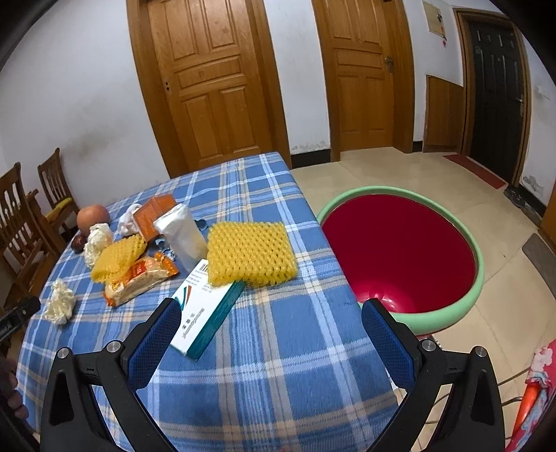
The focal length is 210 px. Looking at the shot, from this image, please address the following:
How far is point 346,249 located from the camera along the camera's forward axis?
36.4cm

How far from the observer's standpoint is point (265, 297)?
7.29 inches

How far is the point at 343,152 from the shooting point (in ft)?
6.19

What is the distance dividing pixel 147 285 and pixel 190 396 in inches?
5.33

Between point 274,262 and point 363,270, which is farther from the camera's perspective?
point 363,270

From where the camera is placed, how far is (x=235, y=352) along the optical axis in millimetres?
149

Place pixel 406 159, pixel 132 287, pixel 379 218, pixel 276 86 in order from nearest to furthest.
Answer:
pixel 132 287
pixel 379 218
pixel 276 86
pixel 406 159

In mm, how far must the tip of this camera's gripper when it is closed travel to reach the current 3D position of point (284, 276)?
60

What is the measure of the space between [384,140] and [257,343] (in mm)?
2371

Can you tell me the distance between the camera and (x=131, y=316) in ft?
0.60

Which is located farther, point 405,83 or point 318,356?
point 405,83

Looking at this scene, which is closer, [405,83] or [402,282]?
[402,282]

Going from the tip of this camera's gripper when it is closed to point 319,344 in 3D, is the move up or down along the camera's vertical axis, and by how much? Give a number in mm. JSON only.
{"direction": "down", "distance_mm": 43}

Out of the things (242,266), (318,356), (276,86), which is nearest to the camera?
(318,356)

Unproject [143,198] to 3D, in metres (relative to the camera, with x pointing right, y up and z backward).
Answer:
(-0.293, 0.090, -0.414)

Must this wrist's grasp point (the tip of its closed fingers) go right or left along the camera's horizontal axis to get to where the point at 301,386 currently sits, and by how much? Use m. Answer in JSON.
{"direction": "right", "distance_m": 0.018}

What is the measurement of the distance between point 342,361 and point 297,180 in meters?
1.52

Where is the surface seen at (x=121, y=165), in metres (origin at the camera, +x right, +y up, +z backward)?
(-1.230, 0.588, -1.350)

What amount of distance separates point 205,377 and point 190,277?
0.305 feet

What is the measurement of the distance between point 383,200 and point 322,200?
3.342 ft

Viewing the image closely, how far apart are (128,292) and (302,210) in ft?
0.77

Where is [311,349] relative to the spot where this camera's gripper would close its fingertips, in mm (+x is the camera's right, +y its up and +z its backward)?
(27, -46, -13)

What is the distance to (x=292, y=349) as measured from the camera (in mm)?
144

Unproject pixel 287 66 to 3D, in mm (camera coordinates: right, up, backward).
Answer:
(97, 1216, -1166)

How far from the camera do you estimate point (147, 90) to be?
1.07m

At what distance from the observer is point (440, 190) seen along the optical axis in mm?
1228

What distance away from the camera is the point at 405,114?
1.56m
